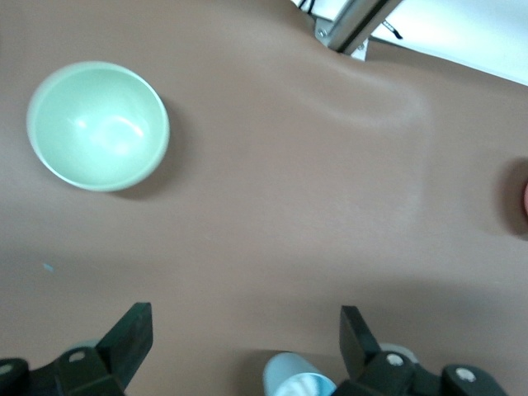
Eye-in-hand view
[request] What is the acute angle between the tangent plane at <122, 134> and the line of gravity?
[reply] 83°
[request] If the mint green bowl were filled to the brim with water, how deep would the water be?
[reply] 4.7 centimetres
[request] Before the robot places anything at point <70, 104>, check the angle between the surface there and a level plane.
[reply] 52°
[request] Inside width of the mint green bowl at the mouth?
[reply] 12.9 centimetres
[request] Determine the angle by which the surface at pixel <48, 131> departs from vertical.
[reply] 31°
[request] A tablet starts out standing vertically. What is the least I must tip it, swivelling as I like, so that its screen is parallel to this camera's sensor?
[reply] 79°
